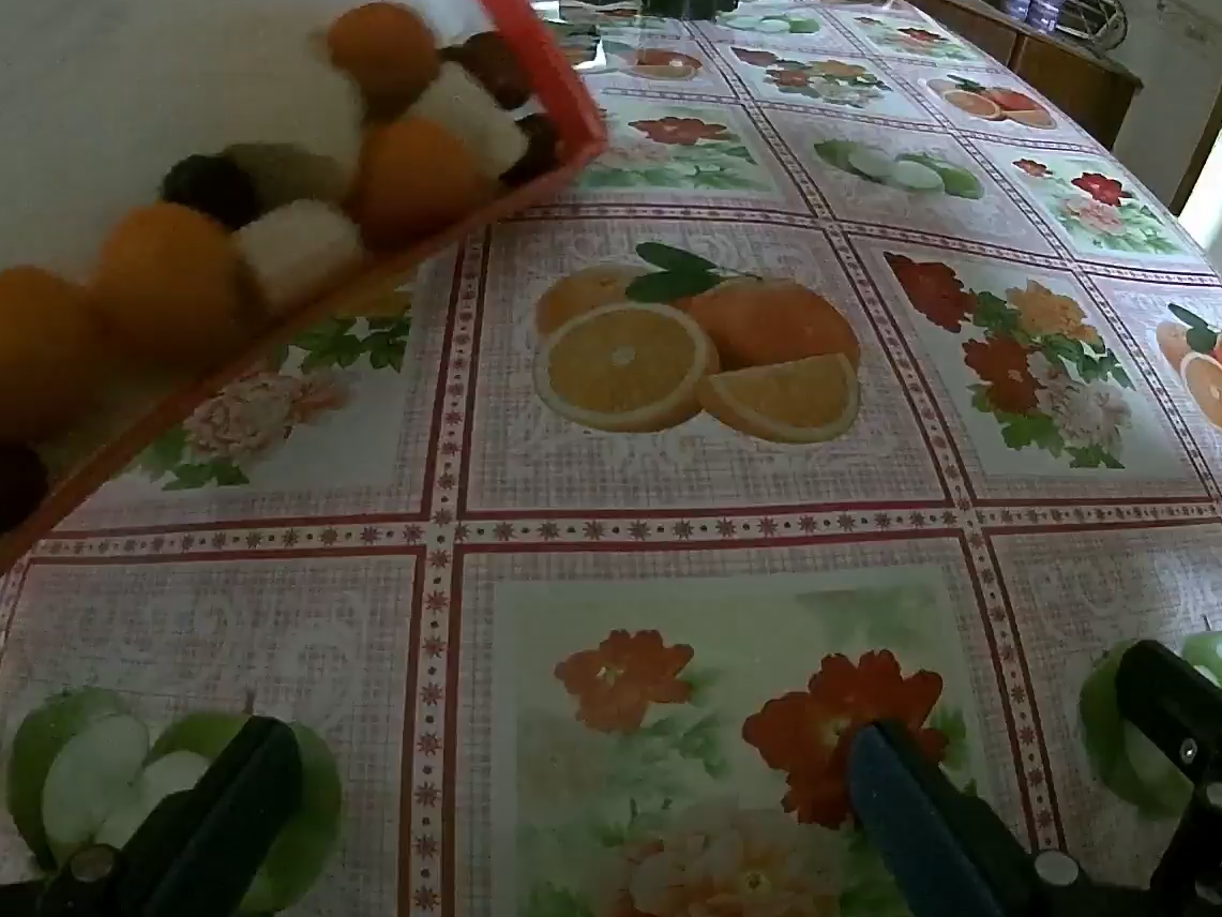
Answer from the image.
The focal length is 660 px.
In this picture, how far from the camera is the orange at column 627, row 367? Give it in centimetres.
about 16.0 centimetres
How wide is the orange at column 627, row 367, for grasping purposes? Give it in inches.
about 1.8 inches
